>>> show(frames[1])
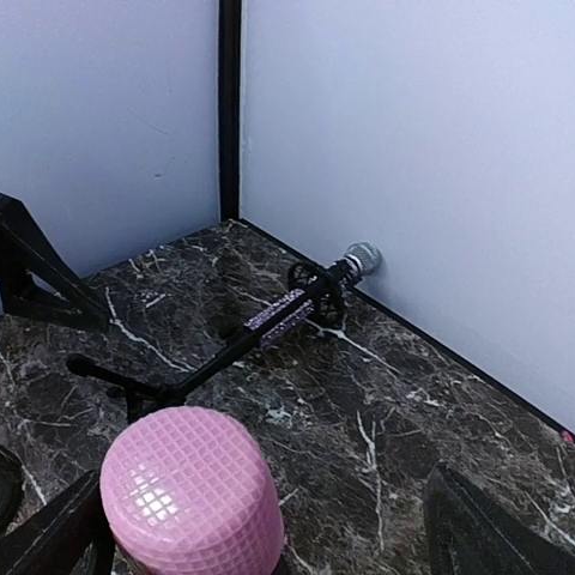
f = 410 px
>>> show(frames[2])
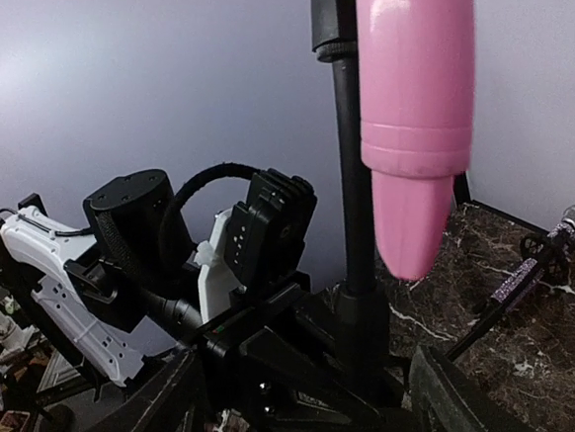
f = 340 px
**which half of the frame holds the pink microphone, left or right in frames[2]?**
Right.

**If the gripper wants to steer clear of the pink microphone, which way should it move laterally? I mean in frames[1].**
Right.

